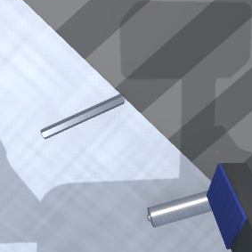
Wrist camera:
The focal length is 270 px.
How far ahead, along the approach direction, is the driver bit from the gripper fingers? No need to be exact.
4cm.
Robot, is the battery under 20cm from your finger tips? Answer yes or no.
Yes.
